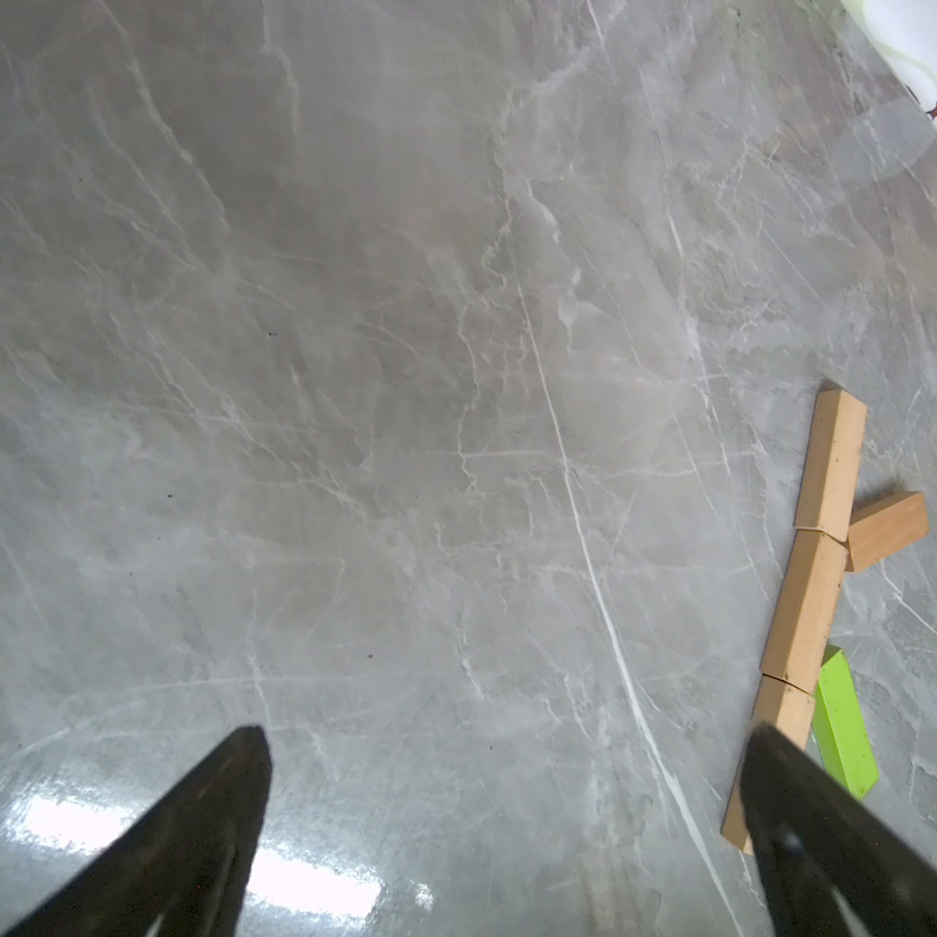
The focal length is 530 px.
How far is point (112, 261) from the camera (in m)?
0.168
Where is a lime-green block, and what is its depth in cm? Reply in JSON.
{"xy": [841, 733], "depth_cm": 27.9}
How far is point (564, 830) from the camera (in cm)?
22.4
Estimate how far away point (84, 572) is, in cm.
16.1
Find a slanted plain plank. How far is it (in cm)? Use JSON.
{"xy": [830, 473], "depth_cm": 28.4}
